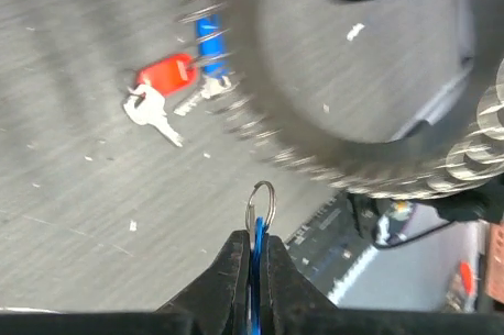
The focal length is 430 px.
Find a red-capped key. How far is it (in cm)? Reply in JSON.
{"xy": [173, 74], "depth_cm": 29.8}
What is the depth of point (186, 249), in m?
0.339
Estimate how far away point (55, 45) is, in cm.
24.2
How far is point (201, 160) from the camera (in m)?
0.335
